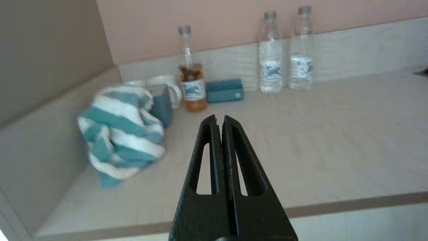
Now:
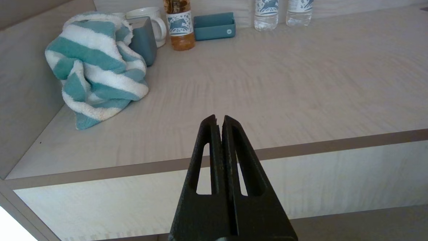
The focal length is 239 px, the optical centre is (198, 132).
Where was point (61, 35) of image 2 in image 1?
[92, 105]
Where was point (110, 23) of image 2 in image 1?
[135, 94]
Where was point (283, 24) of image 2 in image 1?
[286, 87]
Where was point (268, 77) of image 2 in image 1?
[274, 139]
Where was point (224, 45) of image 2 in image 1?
[233, 107]
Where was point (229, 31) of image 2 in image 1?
[237, 94]
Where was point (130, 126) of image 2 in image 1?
[148, 185]
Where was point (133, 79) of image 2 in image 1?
[152, 141]
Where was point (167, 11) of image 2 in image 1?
[183, 79]
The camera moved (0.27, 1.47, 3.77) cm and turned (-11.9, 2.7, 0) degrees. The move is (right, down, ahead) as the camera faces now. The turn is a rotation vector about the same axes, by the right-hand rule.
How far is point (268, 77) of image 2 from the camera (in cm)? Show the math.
In image 1: (274, 139)
Lens distortion: small
With the camera's turn undone = (274, 139) rotated by (11.9, -2.7, 0) degrees = (263, 89)
Shift in y = 89 - 77 = 12 px
Pixels from centre = 89 - 132 = -43 px
Depth = (focal length * move down - pixels from centre * move ahead) / shift = (239 * 1.47 - (-43) * 3.77) / 12 = (351.33 - (-162.11)) / 12 = 513.44 / 12 = 42.8 cm
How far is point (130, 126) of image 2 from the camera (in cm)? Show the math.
In image 1: (148, 185)
Lens distortion: small
With the camera's turn undone = (148, 185) rotated by (11.9, -2.7, 0) degrees = (137, 135)
Shift in y = 135 - 126 = 9 px, too small to triangulate
Estimated depth ~ 37.1 cm
